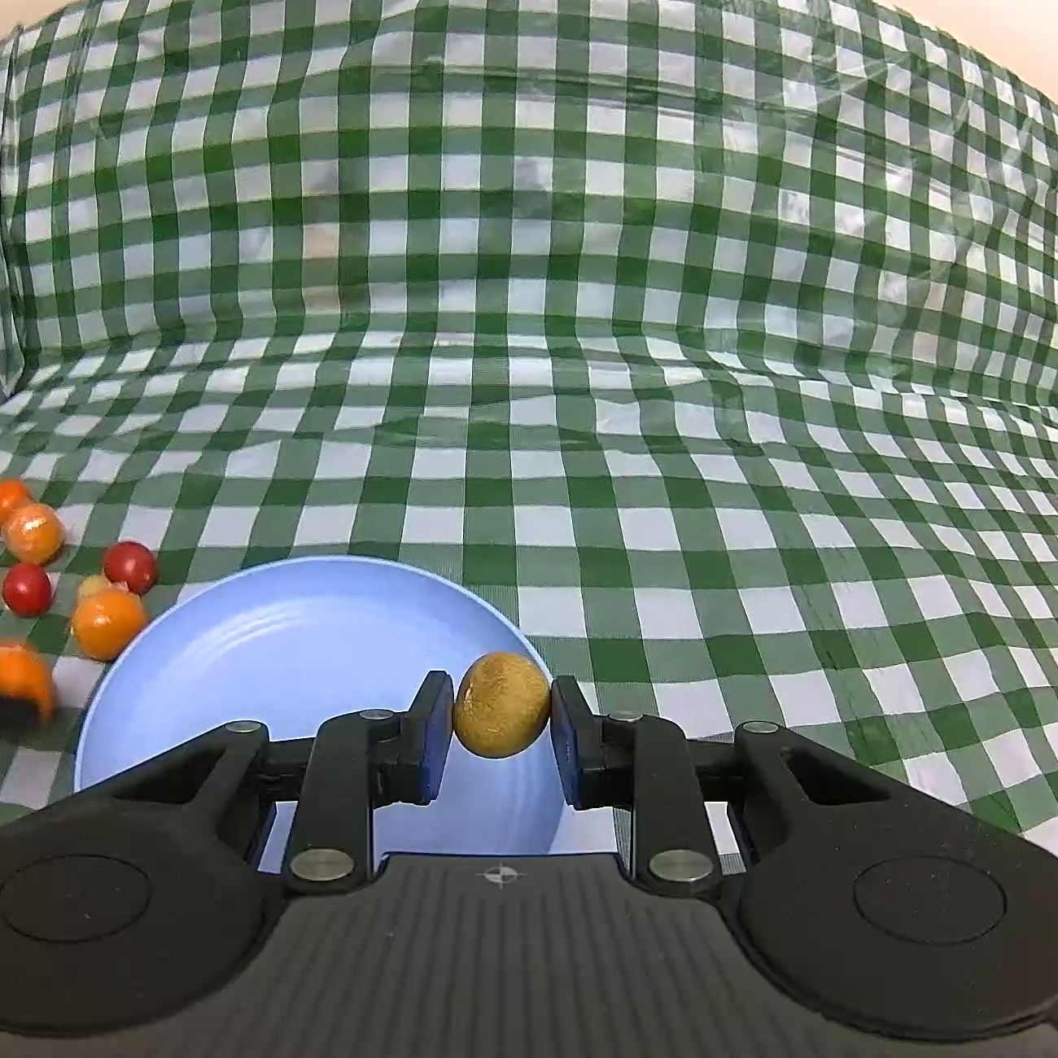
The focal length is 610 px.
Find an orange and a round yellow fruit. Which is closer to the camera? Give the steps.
Orange: pixel (8, 494), depth ≈ 30.9 cm
Round yellow fruit: pixel (500, 710), depth ≈ 13.5 cm
Depths: 13.5 < 30.9
Closer to the camera: round yellow fruit
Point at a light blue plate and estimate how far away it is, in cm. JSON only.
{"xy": [288, 644], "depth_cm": 27.0}
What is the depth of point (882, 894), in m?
0.046
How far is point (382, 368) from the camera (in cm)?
45.9
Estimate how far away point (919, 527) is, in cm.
36.1
